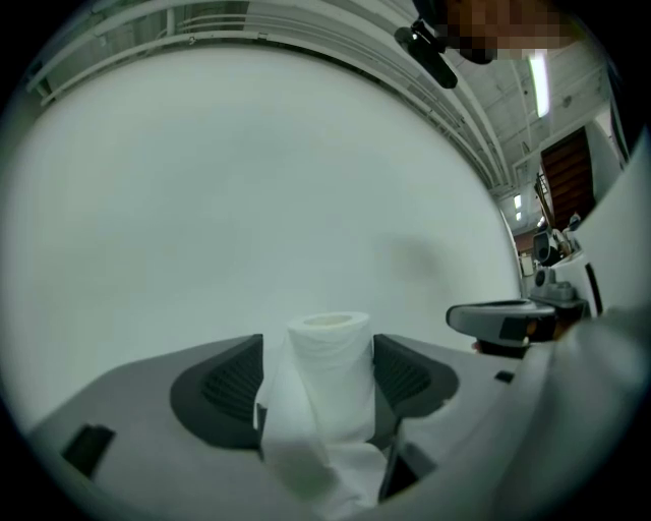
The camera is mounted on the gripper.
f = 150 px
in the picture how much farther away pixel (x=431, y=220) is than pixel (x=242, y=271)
19.3 centimeters
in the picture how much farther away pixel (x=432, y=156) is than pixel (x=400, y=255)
30.3 centimeters
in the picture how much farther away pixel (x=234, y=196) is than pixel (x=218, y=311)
3.3 centimeters
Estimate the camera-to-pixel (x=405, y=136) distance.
47.2 centimeters
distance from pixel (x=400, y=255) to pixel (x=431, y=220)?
19.5 centimeters
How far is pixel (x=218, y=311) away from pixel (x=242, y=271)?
4.8 centimeters
